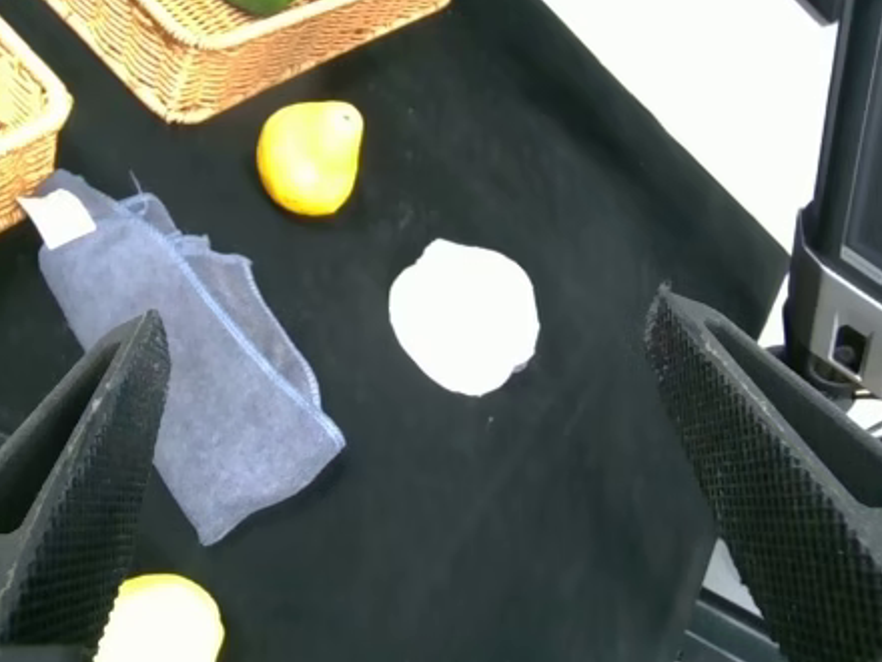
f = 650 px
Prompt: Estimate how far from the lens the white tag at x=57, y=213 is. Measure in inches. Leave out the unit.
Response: 13.0

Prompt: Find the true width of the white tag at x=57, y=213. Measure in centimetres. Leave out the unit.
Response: 2.5

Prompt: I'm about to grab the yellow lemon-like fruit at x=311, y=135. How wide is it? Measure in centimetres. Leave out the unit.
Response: 6.5

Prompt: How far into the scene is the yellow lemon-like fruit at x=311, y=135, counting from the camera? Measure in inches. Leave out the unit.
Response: 16.1

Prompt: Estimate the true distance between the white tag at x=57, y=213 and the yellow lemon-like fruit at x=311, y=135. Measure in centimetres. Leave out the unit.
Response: 16.2

